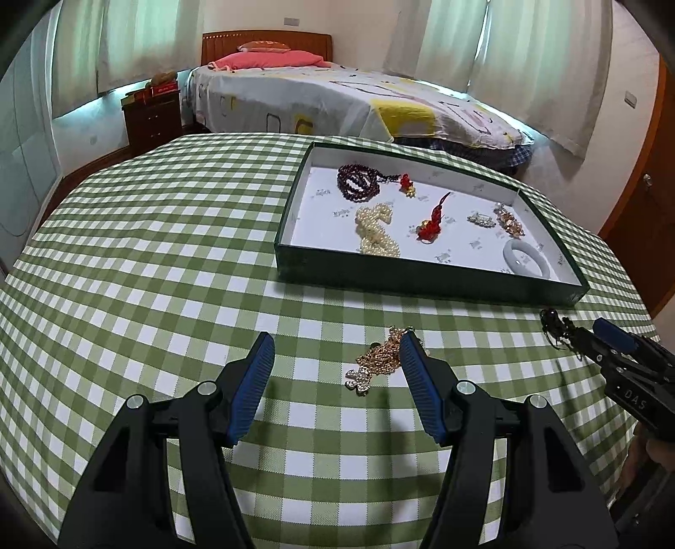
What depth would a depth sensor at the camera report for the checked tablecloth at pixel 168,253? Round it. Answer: Around 20 cm.
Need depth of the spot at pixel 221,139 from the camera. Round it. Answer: It's roughly 38 cm from the lens.
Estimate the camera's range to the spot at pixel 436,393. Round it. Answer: Approximately 8 cm.
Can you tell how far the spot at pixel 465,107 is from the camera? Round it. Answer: 100 cm.
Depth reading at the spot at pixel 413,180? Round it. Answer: Around 34 cm.
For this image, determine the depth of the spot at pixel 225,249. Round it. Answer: It's 21 cm away.
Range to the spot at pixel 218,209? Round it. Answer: That's 24 cm.
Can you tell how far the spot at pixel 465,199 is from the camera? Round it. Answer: Estimated at 33 cm.
